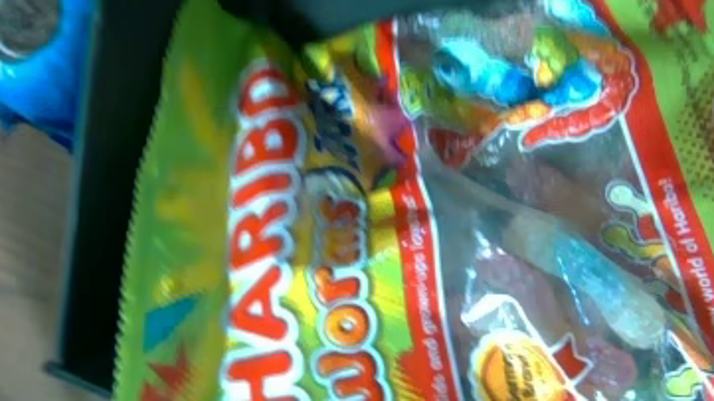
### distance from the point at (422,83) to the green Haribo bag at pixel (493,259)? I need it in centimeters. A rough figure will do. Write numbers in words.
Six centimetres

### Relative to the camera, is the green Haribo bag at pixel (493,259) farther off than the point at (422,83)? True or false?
False

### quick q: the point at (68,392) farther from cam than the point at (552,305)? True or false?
True

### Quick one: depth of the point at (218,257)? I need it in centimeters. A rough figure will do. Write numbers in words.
Seventeen centimetres

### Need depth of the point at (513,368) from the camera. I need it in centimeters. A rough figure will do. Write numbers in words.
Fifteen centimetres

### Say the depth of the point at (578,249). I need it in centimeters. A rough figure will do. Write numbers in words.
Sixteen centimetres

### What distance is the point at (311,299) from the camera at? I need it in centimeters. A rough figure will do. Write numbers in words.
Sixteen centimetres

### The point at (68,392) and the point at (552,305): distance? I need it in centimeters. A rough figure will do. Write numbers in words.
Twenty-three centimetres

